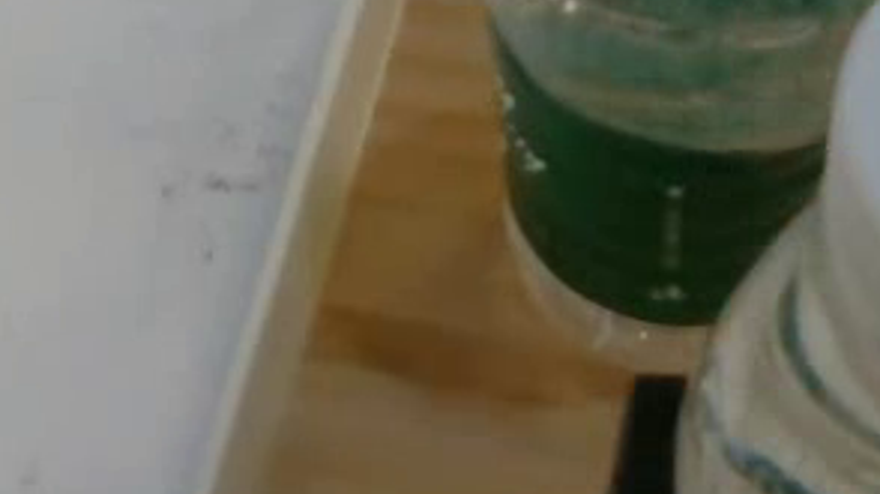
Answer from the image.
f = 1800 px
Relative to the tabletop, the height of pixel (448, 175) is 0.000 m.
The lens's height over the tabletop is 0.316 m.
